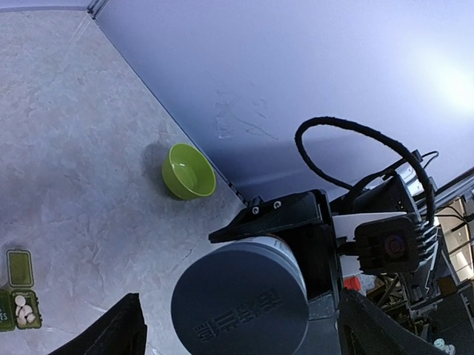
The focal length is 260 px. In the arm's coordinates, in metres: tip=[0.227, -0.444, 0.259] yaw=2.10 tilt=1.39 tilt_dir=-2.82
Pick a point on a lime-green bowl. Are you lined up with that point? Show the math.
Lime-green bowl: pixel (189, 170)
Where the gripper would land if lowered vertically: (241, 307)
Gap right in the image ≈ 0.106 m, ignoring height (the point only appears left of the landing spot because of the viewpoint)
Gap up in the image ≈ 0.358 m
Image right, in the arm's axes = (cos(yaw), sin(yaw)) = (cos(2.10), sin(2.10)) = (-0.505, 0.863)
Image up, in the arm's axes = (-sin(yaw), cos(yaw)) = (-0.863, -0.505)
Move = gap right × image right + gap up × image up = 0.106 × (-0.505, 0.863) + 0.358 × (-0.863, -0.505) = (-0.362, -0.089) m
New position = tip + move = (0.227, -0.444) + (-0.362, -0.089) = (-0.135, -0.533) m
Length of the move = √((-0.362)² + (-0.089)²) = 0.373 m
Lined up (within 0.02 m)? 0.373 ≥ 0.02, so no
